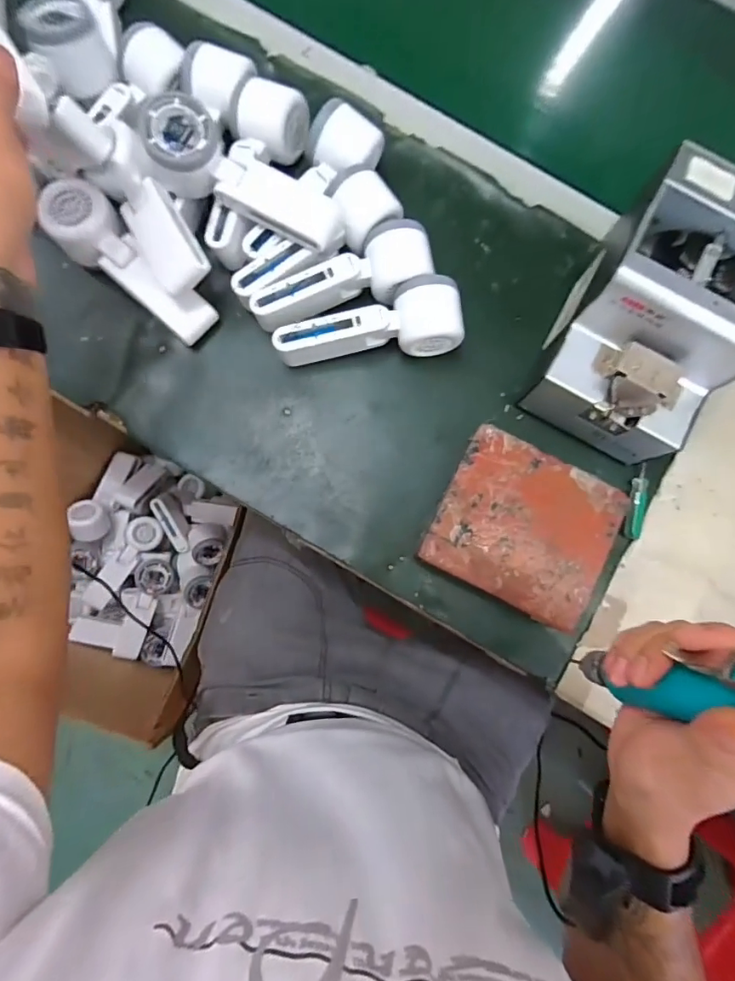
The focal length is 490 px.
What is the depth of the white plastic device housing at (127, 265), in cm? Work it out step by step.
Opposite edges: (42, 189), (218, 320)
Actual size ~ 19.7 cm
Apparent size = sqrt((218 - 42)**2 + (320 - 189)**2) = 219 px
Depth = focal length * actual size / apparent size = 490 * 19.7 / 219 = 44.1 cm
